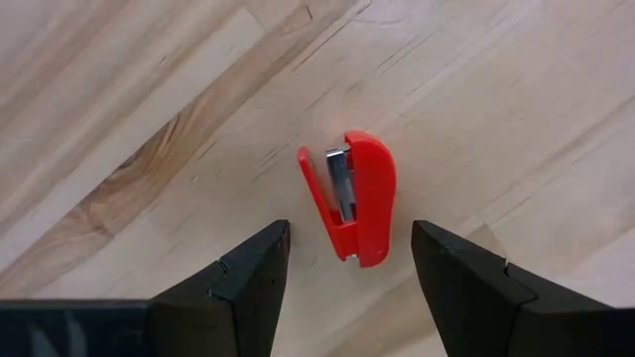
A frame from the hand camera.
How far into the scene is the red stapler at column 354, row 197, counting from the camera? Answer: Around 91 mm.
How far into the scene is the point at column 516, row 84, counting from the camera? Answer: Around 101 mm.
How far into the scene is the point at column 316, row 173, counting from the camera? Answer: Around 104 mm.
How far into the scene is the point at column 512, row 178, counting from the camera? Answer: Around 110 mm.
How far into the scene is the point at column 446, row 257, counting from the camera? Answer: Around 79 mm.
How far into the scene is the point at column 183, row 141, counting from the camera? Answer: Around 99 mm.
